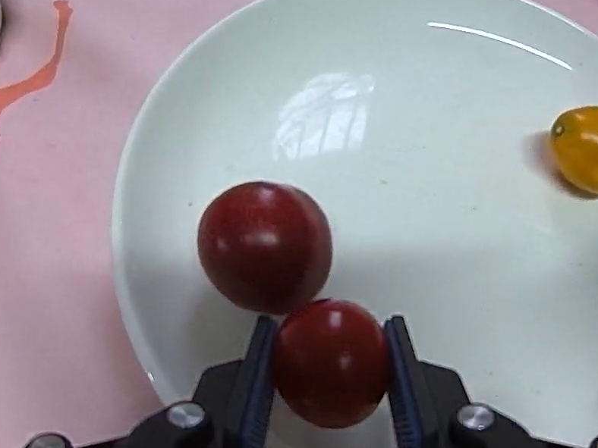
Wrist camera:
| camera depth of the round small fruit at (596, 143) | 0.164 meters. |
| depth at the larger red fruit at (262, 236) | 0.125 meters. |
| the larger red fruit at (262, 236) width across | 0.039 meters. |
